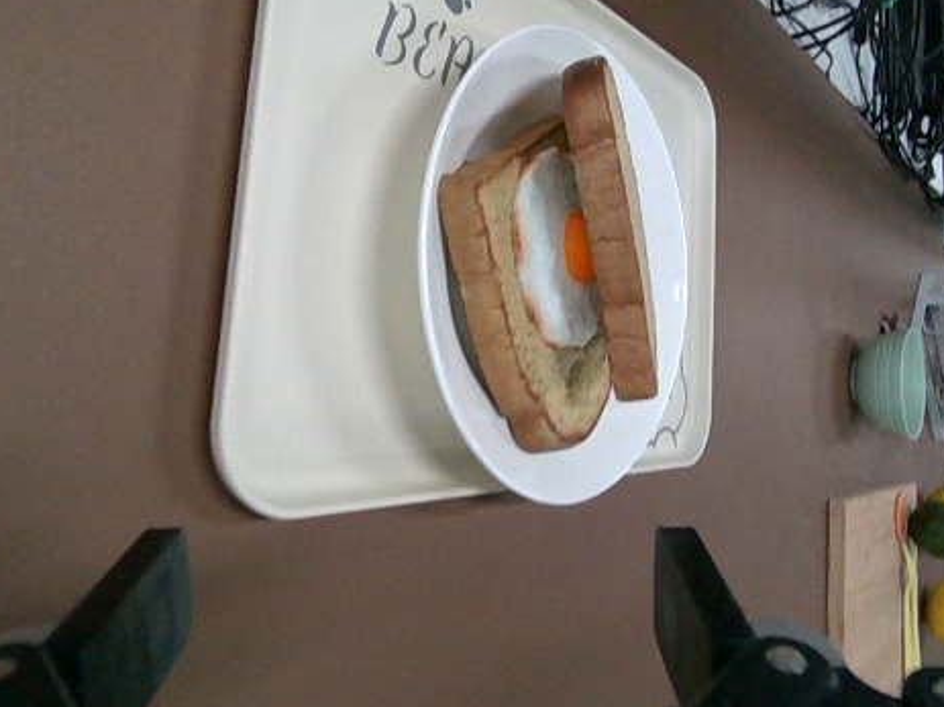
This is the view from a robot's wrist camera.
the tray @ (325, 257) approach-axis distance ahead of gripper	139 millimeters.
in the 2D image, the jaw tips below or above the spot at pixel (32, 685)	Above.
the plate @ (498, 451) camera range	331 millimeters.
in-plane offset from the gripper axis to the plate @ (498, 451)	20 millimeters to the right and 39 millimeters down.
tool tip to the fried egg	198 millimeters.
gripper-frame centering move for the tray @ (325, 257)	46 millimeters to the left and 46 millimeters up.
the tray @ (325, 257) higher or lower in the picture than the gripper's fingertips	Higher.
